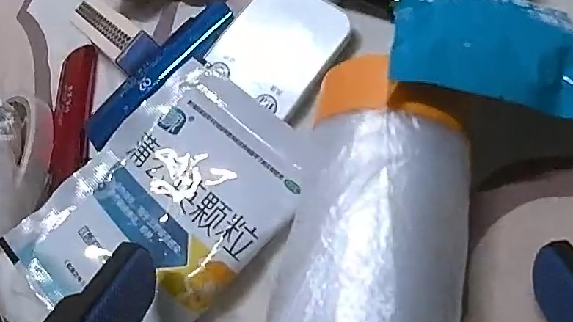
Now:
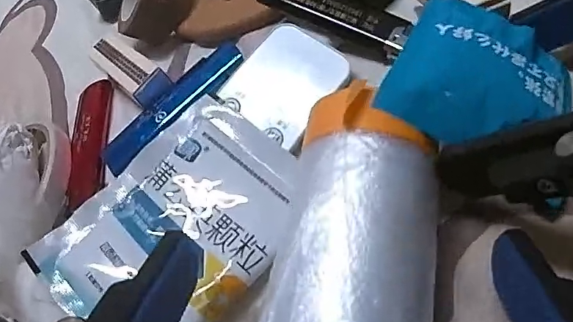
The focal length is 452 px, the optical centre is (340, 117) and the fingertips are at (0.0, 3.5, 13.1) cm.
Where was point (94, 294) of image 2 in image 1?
[70, 285]
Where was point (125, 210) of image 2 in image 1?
[105, 189]
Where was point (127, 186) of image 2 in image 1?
[107, 163]
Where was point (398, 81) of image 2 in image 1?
[414, 46]
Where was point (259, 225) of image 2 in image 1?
[248, 204]
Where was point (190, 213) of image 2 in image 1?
[173, 191]
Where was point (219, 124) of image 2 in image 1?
[206, 91]
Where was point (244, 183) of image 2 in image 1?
[233, 156]
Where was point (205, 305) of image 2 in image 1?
[189, 295]
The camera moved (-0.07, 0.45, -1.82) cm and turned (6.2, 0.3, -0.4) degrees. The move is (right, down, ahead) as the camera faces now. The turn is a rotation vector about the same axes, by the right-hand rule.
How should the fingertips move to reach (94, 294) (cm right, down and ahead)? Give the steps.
Same point in image 1: (70, 285)
Lens distortion: noticeable, but triangulation still works here
Without the rotation = (70, 285) rotated by (-6.2, -0.3, 0.4) degrees = (52, 342)
Shift in y = 342 − 294 = 48 px
Pixels from centre = 342 − 117 = 225 px
Depth = (focal length × move down − pixels from centre × move ahead) / shift = (452 × 0.45 − 225 × (-1.82)) / 48 = (203.4 − (-409.5)) / 48 = 612.9 / 48 = 12.8 cm
Right of the camera ≈ -8.3 cm
Down from the camera ≈ 6.0 cm
Offset = (right, down, depth) − fingertips = (-8.3, 6.0, 12.8) − (0.0, 3.5, 13.1) = (-8.3, 2.5, -0.3) cm
Between the fingers? no
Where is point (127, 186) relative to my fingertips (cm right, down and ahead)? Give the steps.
Same point in image 1: (107, 163)
Lens distortion: too large to triangulate
Estimated depth ≈ 15.5 cm
Right of the camera ≈ -8.0 cm
Down from the camera ≈ 2.6 cm
Offset = (right, down, depth) − fingertips = (-8.0, 2.6, 15.5) − (0.0, 3.5, 13.1) = (-8.0, -0.9, 2.4) cm
Between the fingers? no
